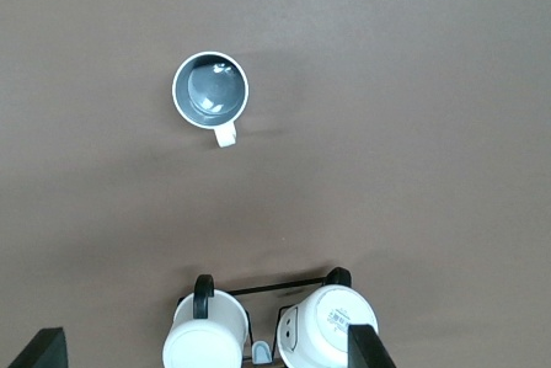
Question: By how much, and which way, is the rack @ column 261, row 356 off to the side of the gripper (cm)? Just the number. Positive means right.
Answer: +3.9

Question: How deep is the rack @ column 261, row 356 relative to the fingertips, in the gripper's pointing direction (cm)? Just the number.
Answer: 34.5

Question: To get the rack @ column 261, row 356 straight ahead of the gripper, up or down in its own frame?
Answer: down

